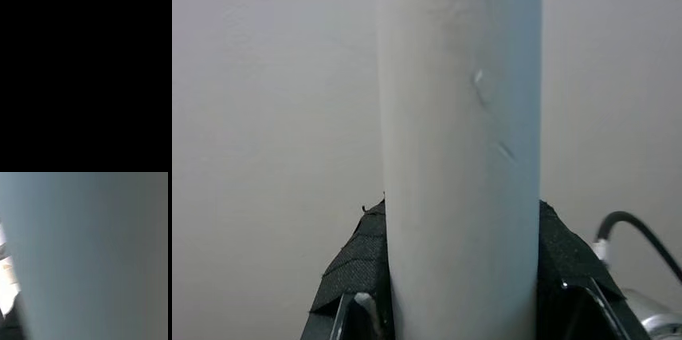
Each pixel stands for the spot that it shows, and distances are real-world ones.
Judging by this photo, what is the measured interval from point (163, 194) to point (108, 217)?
10mm

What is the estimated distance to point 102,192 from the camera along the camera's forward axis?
45 mm

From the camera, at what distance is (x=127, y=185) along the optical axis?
0.046 metres

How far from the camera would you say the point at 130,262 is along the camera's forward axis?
0.047 metres

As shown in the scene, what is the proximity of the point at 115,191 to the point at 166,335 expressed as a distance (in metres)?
0.030

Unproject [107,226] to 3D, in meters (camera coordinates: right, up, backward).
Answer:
(0.004, 0.005, -0.046)

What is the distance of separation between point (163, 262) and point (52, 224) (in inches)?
0.85

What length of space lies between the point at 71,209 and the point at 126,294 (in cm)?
1.9

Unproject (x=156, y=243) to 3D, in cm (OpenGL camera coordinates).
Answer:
(1.3, 0.2, -4.5)

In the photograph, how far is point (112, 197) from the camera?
0.044m

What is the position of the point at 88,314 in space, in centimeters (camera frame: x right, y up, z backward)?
(0.1, -1.2, -5.3)

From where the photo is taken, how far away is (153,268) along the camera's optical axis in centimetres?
4.7

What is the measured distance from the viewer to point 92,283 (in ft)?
0.163

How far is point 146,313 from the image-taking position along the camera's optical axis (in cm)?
5.0

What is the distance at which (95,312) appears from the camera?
0.171 ft

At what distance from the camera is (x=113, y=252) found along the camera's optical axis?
47mm
